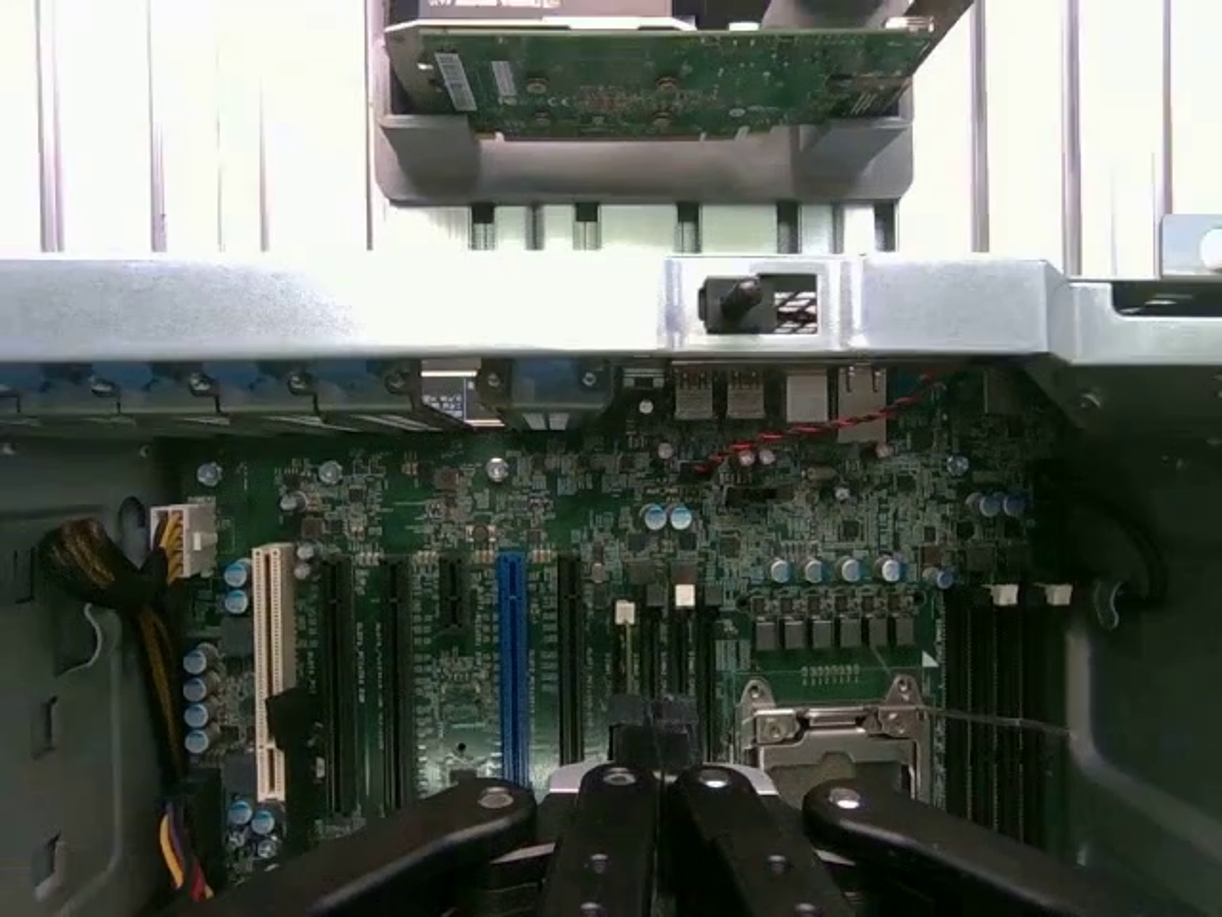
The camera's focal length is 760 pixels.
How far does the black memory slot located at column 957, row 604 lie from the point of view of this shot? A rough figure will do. approximately 28 cm
